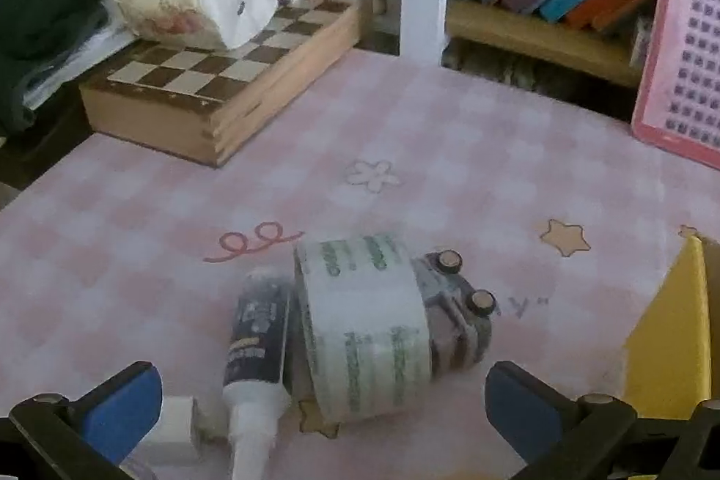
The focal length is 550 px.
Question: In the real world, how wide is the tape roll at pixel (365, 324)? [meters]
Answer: 0.047

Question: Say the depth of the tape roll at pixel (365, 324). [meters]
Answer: 0.206

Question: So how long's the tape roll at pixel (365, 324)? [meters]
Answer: 0.075

